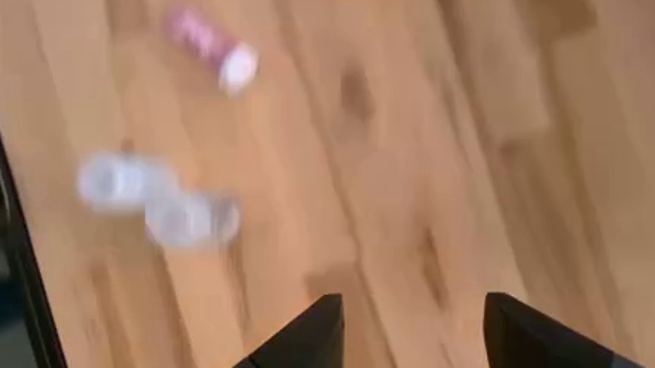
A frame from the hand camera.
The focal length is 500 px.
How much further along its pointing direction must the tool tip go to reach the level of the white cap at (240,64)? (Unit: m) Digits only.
0.230
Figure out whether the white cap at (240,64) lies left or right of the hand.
left
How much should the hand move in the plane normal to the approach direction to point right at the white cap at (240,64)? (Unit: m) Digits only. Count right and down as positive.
(-0.095, -0.042)
